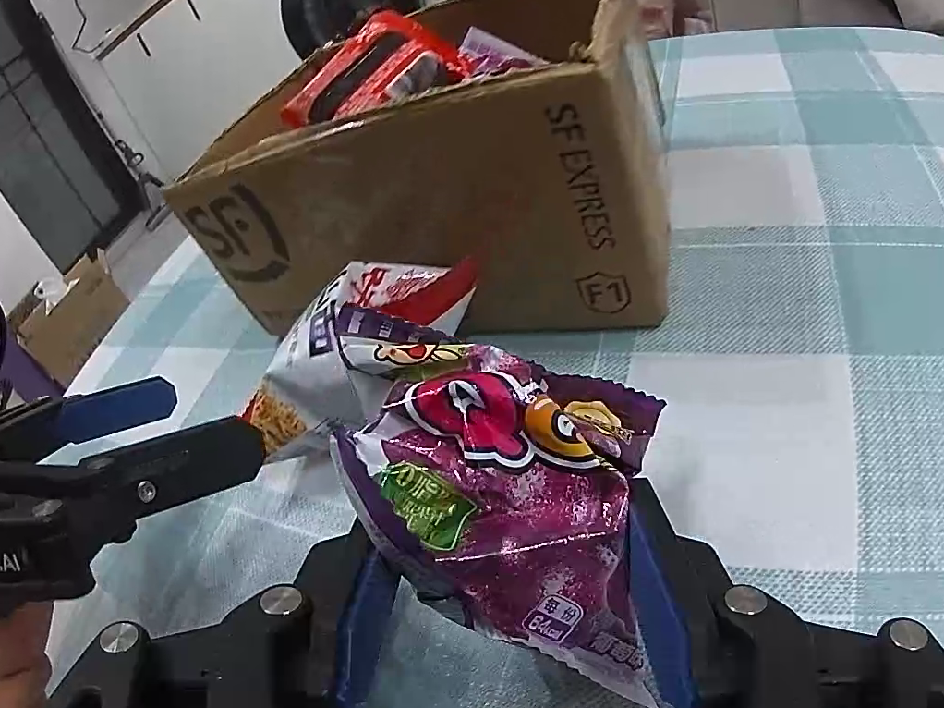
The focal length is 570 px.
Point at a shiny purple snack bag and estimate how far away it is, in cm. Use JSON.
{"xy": [486, 476], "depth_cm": 10.2}
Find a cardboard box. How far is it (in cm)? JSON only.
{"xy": [532, 172], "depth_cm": 15.2}
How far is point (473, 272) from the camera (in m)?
0.185
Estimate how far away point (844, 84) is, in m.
0.271
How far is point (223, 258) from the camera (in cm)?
22.1
